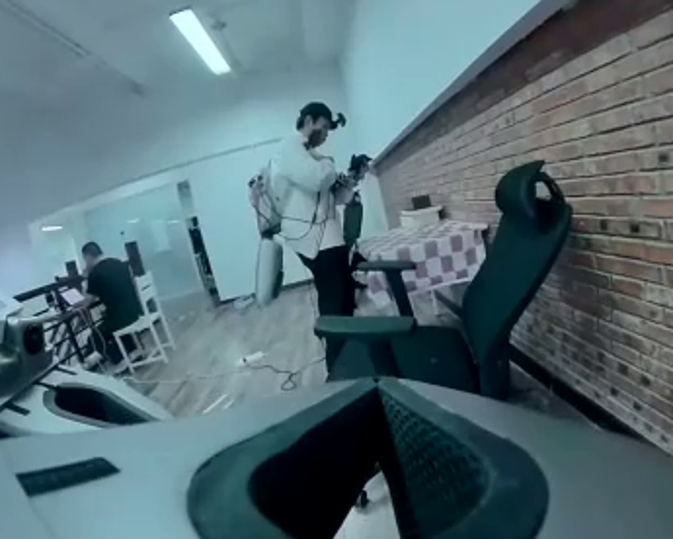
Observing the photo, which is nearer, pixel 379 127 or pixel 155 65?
pixel 379 127

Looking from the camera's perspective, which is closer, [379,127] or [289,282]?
[379,127]

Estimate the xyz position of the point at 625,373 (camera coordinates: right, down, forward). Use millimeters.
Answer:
(892, 367, 657)

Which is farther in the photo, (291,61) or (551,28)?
(291,61)

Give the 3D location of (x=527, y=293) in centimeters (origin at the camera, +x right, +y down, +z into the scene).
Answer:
(44.8, 6.7, 61.0)

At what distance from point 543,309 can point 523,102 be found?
0.839m

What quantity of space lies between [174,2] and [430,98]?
101.19 inches

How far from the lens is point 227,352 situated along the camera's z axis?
262.8 cm

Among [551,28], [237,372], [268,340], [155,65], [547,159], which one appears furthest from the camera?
[155,65]

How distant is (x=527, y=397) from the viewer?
1.112 m

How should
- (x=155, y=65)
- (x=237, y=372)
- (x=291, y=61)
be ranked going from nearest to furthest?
(x=237, y=372), (x=155, y=65), (x=291, y=61)

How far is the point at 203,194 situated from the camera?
12.751ft

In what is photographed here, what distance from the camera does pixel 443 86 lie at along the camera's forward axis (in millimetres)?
1096

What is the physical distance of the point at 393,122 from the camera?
197.9cm

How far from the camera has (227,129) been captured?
370.3cm

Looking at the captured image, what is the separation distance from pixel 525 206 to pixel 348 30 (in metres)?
3.013

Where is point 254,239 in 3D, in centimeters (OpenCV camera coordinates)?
(-113.3, -40.3, 403.0)

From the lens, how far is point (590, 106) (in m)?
0.552

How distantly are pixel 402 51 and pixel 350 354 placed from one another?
64.22 inches

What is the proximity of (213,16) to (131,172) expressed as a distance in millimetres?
2554

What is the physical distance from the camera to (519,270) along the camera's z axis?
67.8cm

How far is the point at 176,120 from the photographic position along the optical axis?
362.2 centimetres

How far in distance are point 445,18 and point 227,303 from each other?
422.4cm
